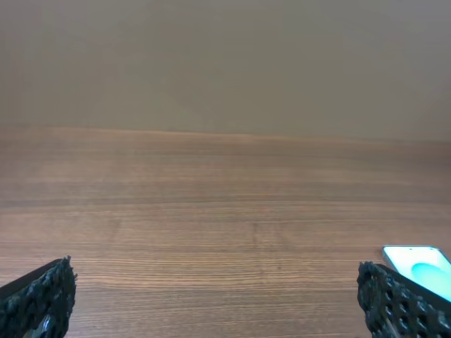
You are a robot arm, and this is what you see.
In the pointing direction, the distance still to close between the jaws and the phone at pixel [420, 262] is 19 cm.
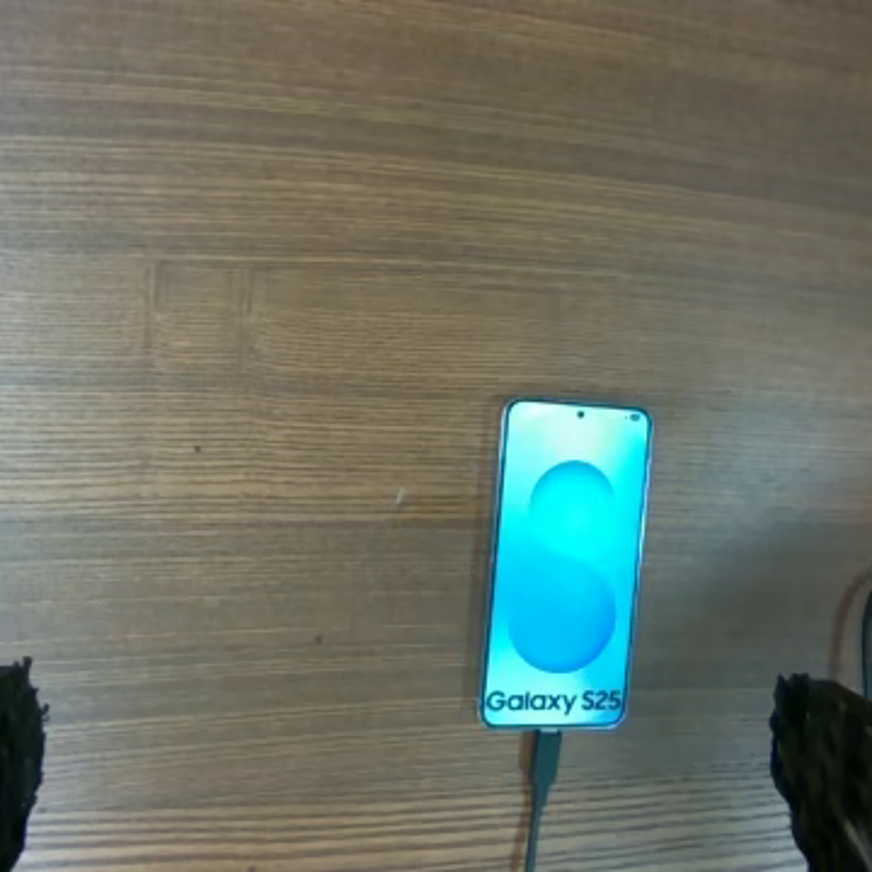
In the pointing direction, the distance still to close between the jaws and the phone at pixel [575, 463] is 24 cm.
